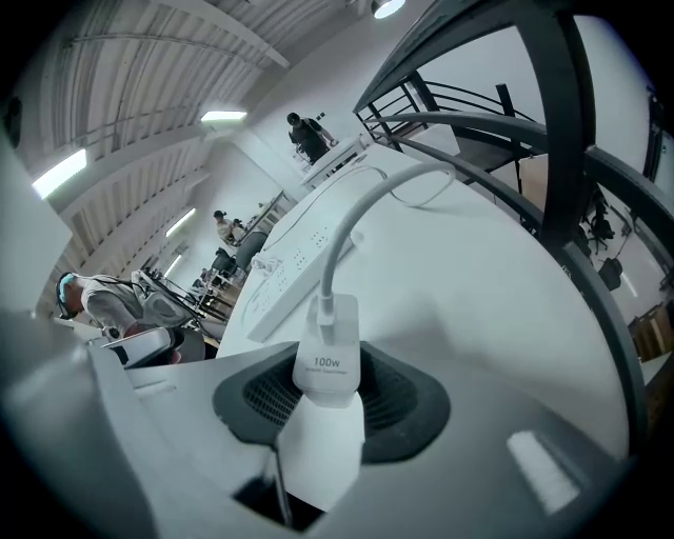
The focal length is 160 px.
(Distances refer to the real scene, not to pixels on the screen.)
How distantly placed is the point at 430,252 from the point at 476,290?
0.053m

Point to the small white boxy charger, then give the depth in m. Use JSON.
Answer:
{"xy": [329, 353], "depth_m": 0.078}

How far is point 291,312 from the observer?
8.53 inches

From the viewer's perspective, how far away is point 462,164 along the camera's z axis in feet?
1.190

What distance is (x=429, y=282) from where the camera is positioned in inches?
4.62

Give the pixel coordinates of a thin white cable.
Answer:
(338,233)

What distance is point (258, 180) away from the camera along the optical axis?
11.112 ft

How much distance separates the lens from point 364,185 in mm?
316

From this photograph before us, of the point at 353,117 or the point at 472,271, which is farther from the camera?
the point at 353,117

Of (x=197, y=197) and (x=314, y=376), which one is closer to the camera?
(x=314, y=376)

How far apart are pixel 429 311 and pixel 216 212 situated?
11.744 feet

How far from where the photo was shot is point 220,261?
349.7 centimetres

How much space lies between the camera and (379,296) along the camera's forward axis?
0.470 ft

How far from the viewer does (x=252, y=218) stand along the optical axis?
3967 millimetres

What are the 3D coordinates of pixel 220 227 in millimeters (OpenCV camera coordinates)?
(-2260, -723, 2701)

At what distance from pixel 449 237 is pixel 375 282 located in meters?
0.082

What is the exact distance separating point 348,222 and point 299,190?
13.169 feet

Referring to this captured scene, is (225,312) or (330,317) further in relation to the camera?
(225,312)

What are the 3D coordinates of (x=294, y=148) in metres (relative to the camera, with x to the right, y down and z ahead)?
(-0.883, -2.520, 2.952)
